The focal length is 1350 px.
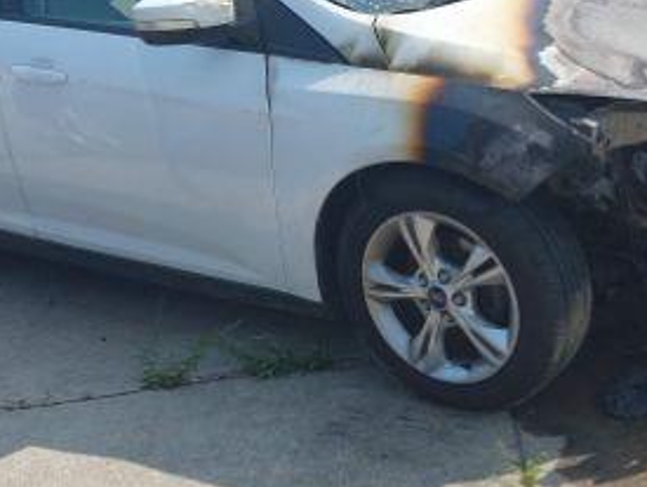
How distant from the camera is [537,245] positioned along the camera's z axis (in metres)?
3.74

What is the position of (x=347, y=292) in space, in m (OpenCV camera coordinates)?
(0.07, 0.15, 4.17)

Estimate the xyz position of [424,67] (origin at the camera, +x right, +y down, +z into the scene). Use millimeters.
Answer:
(292, -509, 3882)

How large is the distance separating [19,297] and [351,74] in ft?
7.14

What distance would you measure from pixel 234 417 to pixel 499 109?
4.40ft

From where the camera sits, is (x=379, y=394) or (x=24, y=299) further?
(x=24, y=299)

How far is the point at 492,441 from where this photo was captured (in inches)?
156

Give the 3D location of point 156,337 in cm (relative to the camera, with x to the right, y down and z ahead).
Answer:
(-61, 34, 499)

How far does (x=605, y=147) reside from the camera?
12.0 feet

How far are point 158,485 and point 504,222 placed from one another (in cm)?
128

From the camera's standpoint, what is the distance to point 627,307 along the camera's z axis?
15.0 ft

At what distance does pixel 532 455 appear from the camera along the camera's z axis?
12.7 feet

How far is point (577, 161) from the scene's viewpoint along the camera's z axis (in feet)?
11.9

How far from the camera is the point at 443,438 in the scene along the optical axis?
4004 millimetres

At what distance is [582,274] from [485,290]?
32 cm

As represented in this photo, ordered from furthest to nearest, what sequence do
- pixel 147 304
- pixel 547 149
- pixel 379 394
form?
pixel 147 304 → pixel 379 394 → pixel 547 149

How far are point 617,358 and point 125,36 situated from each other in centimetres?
193

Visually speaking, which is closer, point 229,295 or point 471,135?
point 471,135

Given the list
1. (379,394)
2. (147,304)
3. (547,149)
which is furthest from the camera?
(147,304)

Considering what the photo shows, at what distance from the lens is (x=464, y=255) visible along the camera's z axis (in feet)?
13.0

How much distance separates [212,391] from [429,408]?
30.0 inches

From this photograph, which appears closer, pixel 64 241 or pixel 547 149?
pixel 547 149

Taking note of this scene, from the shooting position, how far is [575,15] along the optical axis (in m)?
4.12
